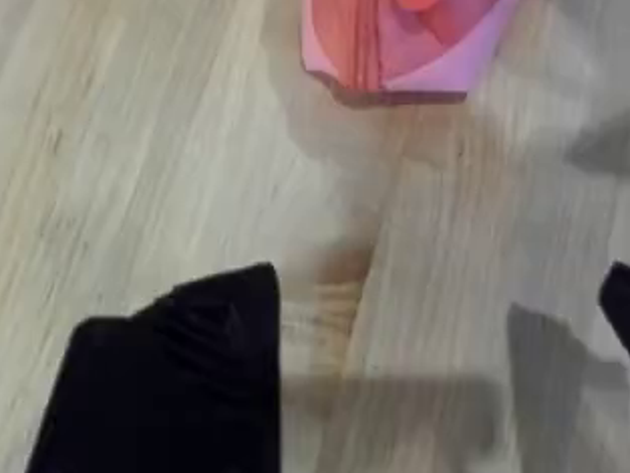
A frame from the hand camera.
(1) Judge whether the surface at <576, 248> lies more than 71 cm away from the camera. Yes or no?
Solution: no
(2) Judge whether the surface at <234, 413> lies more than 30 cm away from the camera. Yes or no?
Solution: no
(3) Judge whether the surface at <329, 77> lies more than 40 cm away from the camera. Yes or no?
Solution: no
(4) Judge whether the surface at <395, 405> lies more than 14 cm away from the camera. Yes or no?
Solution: yes
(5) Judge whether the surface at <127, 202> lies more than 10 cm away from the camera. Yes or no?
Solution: yes
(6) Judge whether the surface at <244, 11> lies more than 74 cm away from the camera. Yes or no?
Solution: no
